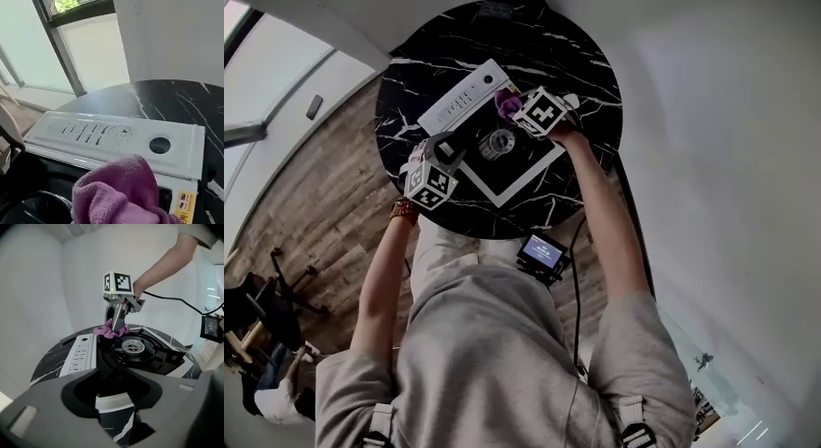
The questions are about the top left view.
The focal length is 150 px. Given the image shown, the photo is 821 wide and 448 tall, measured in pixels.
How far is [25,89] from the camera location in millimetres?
2603

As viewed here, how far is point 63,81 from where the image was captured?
1.889 metres

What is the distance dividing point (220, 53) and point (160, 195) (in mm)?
593

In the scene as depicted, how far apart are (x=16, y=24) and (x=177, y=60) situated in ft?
6.314

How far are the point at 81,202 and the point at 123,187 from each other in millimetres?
33

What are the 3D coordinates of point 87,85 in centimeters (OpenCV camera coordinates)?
(-27.9, -29.6, 177.3)

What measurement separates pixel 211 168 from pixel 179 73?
1.918 ft

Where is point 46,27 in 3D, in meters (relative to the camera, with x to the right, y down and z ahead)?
(-0.601, -0.811, 1.371)

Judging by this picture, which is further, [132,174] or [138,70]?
[138,70]

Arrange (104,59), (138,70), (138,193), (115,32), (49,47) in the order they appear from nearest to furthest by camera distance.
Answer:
(138,193) → (138,70) → (115,32) → (104,59) → (49,47)

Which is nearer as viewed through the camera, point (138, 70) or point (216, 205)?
point (216, 205)

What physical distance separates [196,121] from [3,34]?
9.063 feet

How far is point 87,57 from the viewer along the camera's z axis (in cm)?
148.1

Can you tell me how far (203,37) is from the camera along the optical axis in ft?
1.648

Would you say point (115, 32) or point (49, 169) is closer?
point (49, 169)

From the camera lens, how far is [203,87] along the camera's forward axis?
0.362 meters

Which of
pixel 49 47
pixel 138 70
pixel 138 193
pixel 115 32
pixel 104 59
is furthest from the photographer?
pixel 49 47

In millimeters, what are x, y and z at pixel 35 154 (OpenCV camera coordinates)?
(-105, 53, 192)

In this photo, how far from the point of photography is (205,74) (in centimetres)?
57.4

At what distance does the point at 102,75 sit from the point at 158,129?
1407 millimetres

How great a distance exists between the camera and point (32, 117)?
1981 mm

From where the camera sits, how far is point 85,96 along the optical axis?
0.454m

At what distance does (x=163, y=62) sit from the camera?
0.660 metres
